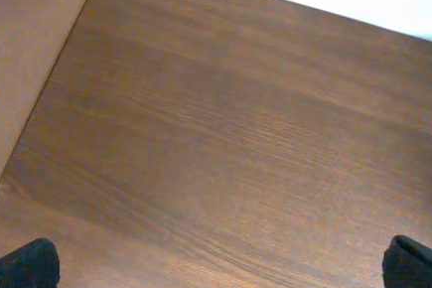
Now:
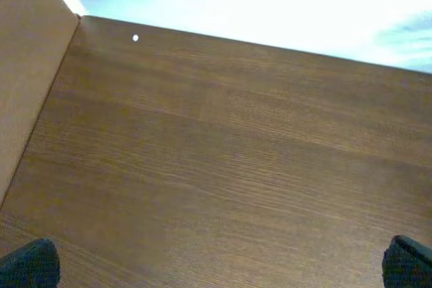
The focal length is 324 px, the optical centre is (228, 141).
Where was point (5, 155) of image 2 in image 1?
[29, 82]
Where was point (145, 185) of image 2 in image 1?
[164, 125]
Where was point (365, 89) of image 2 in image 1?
[386, 56]
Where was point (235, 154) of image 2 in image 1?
[253, 104]
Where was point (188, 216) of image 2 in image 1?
[203, 158]
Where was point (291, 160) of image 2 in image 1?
[306, 116]
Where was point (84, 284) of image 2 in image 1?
[100, 211]
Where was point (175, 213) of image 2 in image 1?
[190, 154]
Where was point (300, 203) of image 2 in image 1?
[311, 156]
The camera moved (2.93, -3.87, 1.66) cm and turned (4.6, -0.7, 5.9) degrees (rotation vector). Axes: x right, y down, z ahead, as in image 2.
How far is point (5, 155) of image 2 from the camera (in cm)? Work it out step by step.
In image 1: (29, 82)
Lens distortion: small
Without the rotation = (29, 82) rotated by (-4.6, 0.7, -5.9) degrees = (33, 129)
Shift in x = 33 - 5 = 28 px
Pixels from centre = 33 - 228 = -195 px
Depth = (focal length * move right - pixels from centre * move ahead) / shift = (324 * 2.93 - (-195) * 1.66) / 28 = (949.32 - (-323.7)) / 28 = 1273.02 / 28 = 45.5 cm
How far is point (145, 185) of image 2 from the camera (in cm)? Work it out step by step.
In image 1: (164, 125)
Lens distortion: small
Without the rotation = (164, 125) rotated by (-4.6, 0.7, -5.9) degrees = (168, 157)
Shift in y = 157 - 185 = -28 px
Pixels from centre = 157 - 141 = 16 px
Depth = (focal length * move down - pixels from centre * move ahead) / shift = (324 * (-3.87) - 16 * 1.66) / (-28) = (-1253.88 - 26.56) / (-28) = -1280.44 / (-28) = 45.7 cm
